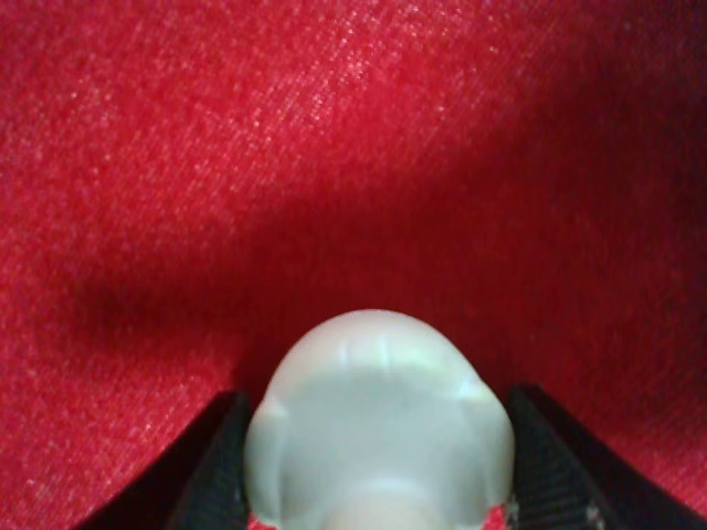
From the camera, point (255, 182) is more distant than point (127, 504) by 3 cm.
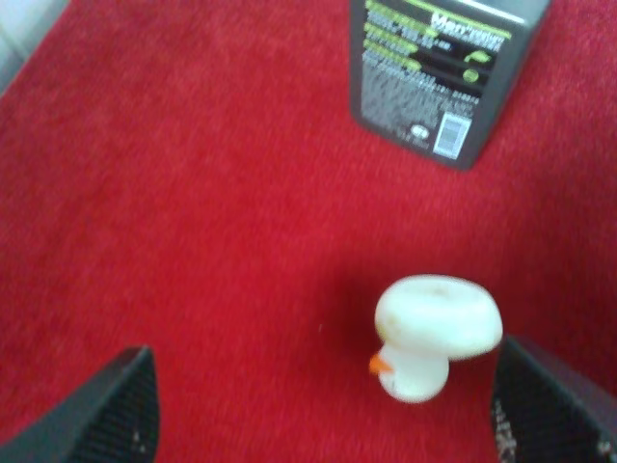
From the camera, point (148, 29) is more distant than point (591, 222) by 5 cm.
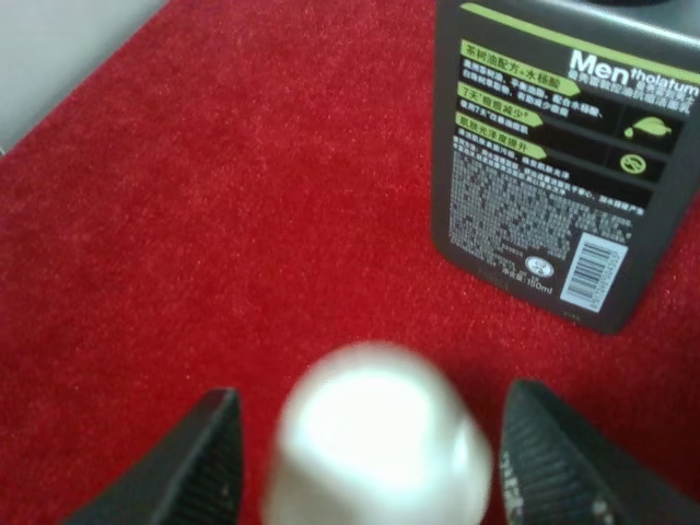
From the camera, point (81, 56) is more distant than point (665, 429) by 11 cm.
